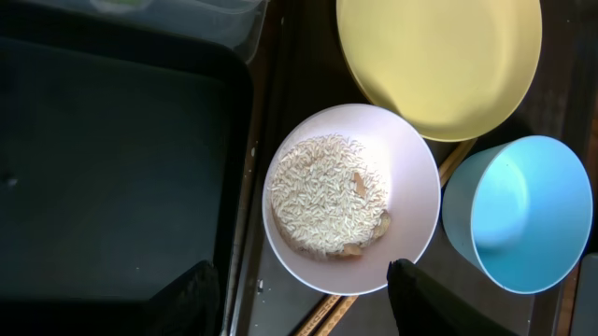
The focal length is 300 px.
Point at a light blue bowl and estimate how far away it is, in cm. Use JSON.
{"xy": [518, 203], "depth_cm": 27.9}
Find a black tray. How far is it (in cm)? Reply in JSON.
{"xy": [125, 97], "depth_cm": 19.6}
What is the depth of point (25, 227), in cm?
18.5
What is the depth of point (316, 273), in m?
0.196
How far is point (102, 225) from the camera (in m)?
0.195
